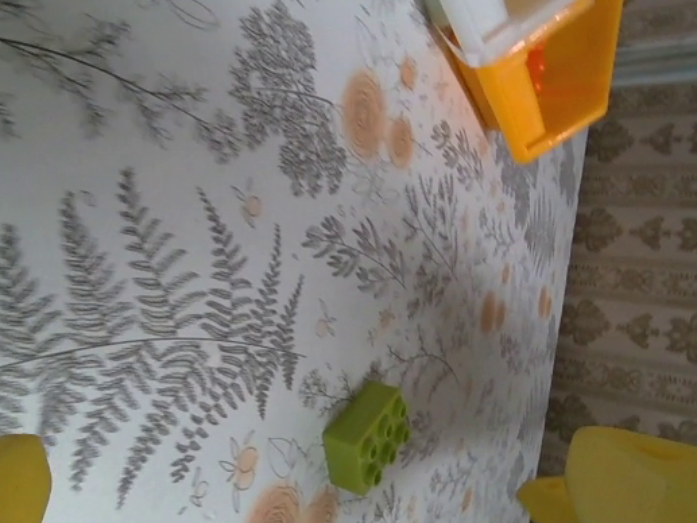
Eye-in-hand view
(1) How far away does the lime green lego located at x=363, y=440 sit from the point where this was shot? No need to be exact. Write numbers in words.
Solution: Twenty-four centimetres.
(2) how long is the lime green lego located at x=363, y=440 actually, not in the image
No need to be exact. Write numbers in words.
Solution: Six centimetres.
